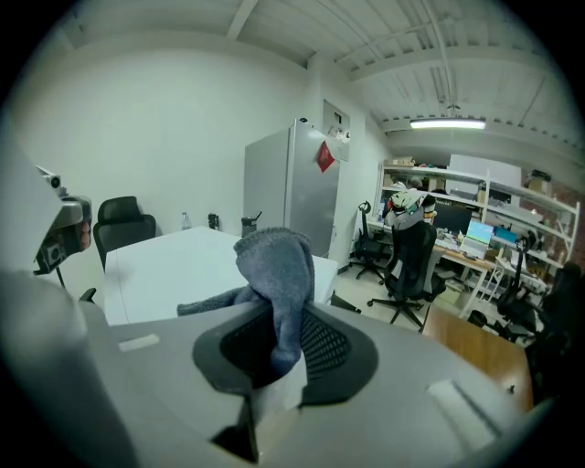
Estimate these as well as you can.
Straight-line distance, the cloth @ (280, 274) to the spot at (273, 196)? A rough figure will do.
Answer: 0.75 m.
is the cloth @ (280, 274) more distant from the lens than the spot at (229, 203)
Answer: No.
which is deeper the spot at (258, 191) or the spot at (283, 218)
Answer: The spot at (258, 191).
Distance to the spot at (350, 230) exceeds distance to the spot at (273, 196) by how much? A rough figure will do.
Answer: 1.10 m.
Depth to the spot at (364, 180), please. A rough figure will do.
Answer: 2.11 m.
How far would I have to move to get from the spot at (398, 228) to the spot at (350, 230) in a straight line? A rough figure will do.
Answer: 1.04 m.
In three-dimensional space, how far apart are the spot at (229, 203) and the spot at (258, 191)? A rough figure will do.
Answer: 0.36 m.
